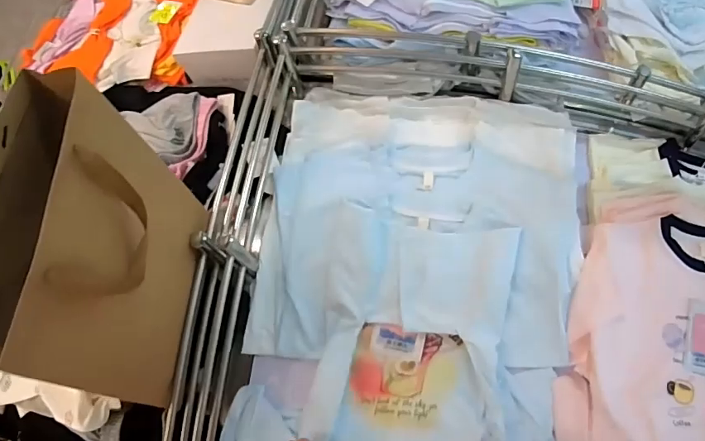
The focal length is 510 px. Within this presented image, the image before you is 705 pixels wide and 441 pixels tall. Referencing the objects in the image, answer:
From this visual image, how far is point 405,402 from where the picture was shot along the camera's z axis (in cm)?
67.3

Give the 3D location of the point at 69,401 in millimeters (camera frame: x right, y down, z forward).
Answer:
(-418, 247, 626)

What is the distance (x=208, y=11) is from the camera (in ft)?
2.968

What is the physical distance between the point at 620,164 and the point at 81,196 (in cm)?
80.0

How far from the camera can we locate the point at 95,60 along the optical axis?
963 mm

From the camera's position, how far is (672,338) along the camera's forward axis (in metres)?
0.667

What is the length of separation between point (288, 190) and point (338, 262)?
0.148 metres

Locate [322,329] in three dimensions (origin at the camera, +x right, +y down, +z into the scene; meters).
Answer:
(-0.044, 0.162, 0.743)

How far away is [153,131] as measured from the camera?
0.886 m

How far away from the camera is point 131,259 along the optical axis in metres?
0.486

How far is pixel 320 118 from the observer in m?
0.884

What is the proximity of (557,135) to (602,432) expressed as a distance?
1.609ft

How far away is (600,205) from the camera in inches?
29.91

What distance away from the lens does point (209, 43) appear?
0.880 metres

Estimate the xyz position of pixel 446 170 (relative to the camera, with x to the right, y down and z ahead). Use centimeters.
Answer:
(15.0, -8.2, 80.8)
